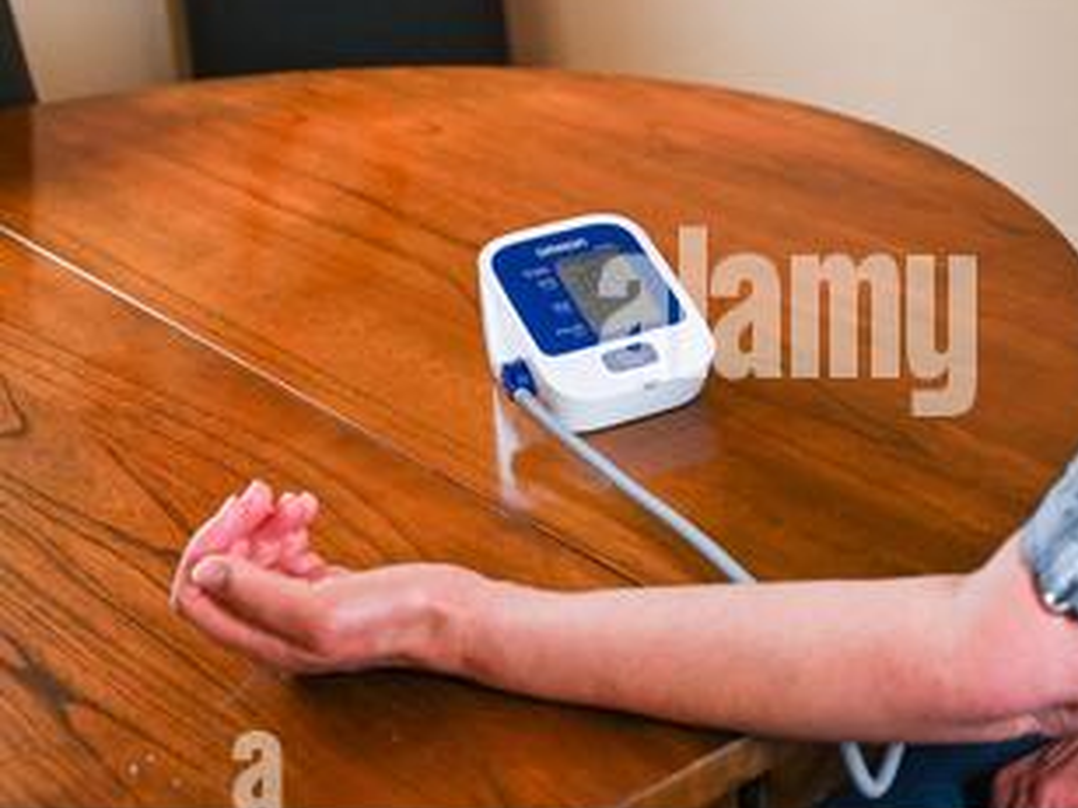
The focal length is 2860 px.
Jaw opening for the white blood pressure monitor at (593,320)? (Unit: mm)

120 mm.

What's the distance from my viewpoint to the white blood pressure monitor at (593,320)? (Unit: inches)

52.6 in.

